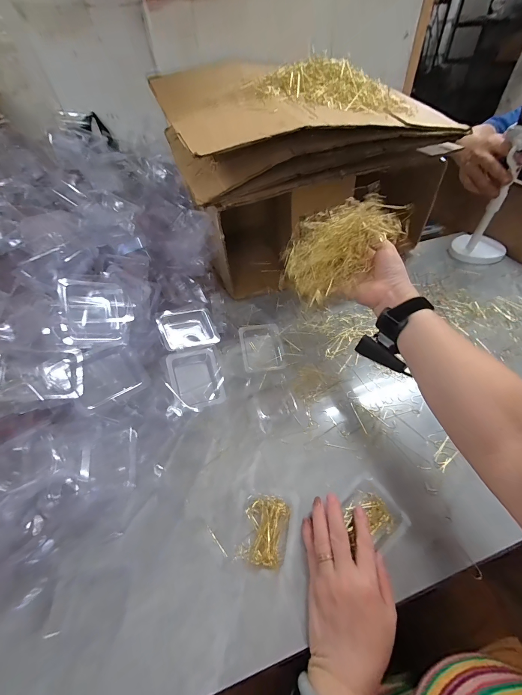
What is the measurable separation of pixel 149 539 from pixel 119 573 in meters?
0.043

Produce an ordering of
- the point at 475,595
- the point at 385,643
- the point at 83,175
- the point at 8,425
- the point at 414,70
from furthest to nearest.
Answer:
the point at 414,70, the point at 83,175, the point at 475,595, the point at 8,425, the point at 385,643

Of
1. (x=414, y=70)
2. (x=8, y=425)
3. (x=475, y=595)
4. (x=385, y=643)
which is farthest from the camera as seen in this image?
(x=414, y=70)

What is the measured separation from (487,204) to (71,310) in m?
0.892

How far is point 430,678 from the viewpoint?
0.765 ft

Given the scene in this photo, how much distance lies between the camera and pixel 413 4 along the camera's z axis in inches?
30.96

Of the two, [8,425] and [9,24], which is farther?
[9,24]

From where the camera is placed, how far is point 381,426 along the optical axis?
446mm

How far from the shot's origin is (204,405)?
0.486 metres

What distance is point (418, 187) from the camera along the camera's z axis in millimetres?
656

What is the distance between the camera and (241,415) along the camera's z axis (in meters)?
0.476

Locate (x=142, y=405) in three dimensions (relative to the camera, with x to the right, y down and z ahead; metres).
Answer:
(-0.184, 0.090, 0.448)

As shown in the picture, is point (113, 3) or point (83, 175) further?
point (113, 3)

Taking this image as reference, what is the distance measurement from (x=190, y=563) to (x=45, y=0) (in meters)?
1.045

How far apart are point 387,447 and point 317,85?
62.1 cm

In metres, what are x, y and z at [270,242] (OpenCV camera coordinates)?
(0.026, -0.292, 0.804)

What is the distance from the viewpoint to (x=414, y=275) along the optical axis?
0.702m

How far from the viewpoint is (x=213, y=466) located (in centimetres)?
41.9

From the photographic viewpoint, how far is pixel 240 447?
0.439 meters

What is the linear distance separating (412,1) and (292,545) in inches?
51.30

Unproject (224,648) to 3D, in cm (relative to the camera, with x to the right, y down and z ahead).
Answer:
(-3.7, 30.6, 29.4)

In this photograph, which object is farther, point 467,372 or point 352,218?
point 352,218

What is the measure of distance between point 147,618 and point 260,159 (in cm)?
63.0
